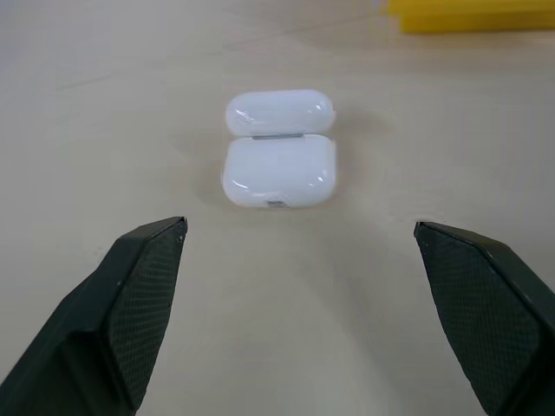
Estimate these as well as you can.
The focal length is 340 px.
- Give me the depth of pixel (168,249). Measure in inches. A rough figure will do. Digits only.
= 3
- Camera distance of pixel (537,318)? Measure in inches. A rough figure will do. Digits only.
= 2
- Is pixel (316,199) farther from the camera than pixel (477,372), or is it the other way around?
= pixel (316,199)
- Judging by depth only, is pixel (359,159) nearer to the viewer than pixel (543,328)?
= No.
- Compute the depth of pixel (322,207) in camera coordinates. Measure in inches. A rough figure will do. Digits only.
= 6
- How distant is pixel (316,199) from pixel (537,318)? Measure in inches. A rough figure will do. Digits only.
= 4
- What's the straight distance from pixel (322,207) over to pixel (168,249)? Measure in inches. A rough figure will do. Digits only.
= 3
